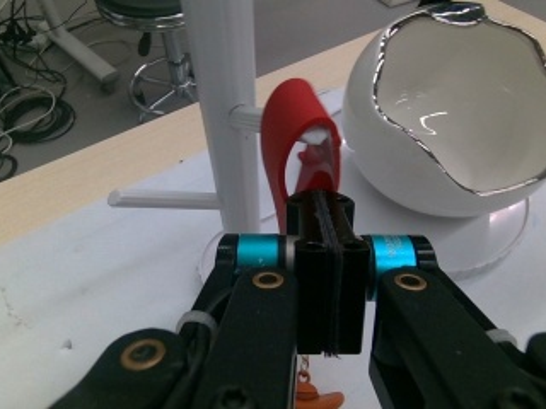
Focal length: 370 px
<question>Which is more close to camera, the post seen at (217, 103) or pixel (418, 97)?</question>
<answer>post seen at (217, 103)</answer>
<question>Which is more close to camera, the bowl seen at (466, 111) or pixel (40, 38)?</question>
<answer>bowl seen at (466, 111)</answer>
<question>Which is more close to camera, pixel (183, 186) or pixel (429, 317)?</question>
<answer>pixel (429, 317)</answer>
<question>Which is more close to camera, pixel (483, 84) or pixel (350, 380)?</question>
<answer>pixel (350, 380)</answer>
<question>How far is pixel (135, 299) from me, looking through this camera in cm? Round it. Digits only.</question>
<answer>23</answer>
